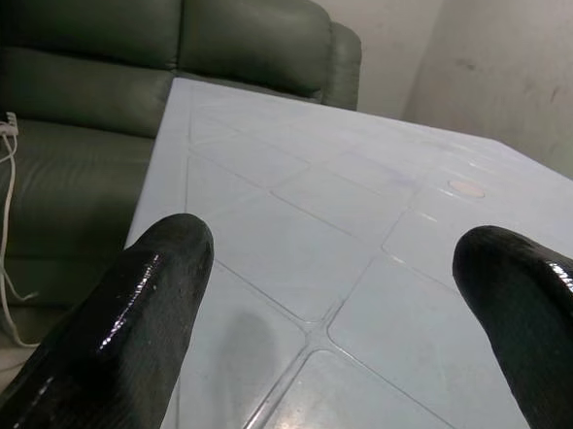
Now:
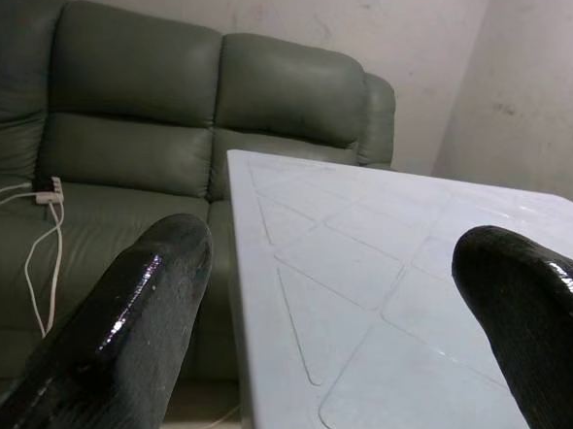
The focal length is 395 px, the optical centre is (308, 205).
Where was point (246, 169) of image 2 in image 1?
[188, 96]
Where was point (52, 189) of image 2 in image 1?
[6, 122]
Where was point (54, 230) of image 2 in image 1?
[7, 159]
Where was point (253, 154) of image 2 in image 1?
[201, 86]
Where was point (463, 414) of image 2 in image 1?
[313, 258]
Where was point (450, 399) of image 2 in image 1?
[307, 249]
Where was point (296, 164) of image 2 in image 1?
[242, 97]
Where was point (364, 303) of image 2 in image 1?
[261, 190]
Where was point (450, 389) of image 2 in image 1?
[310, 244]
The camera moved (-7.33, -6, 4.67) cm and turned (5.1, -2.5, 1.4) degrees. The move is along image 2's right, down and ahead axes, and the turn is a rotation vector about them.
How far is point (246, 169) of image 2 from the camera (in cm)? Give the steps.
Match in image 1: (188, 96)
Lens distortion: small
Without the rotation = (188, 96) rotated by (-5.1, 2.5, -1.4) degrees = (207, 137)
Shift in x = 207 − 246 = -39 px
Pixels from centre = 207 − 308 = -101 px
Depth = (focal length × move right − pixels from centre × move ahead) / shift = (395 × (-7.33) − (-101) × 4.67) / (-39) = (-2895.35 − (-471.67)) / (-39) = -2423.68 / (-39) = 62.1 cm
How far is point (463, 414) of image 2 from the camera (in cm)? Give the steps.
Match in image 1: (313, 258)
Lens distortion: small
Without the rotation = (313, 258) rotated by (-5.1, 2.5, -1.4) degrees = (332, 294)
Shift in x = 332 − 463 = -131 px
Pixels from centre = 332 − 308 = 24 px
Depth = (focal length × move right − pixels from centre × move ahead) / shift = (395 × (-7.33) − 24 × 4.67) / (-131) = (-2895.35 − 112.08) / (-131) = -3007.43 / (-131) = 23.0 cm
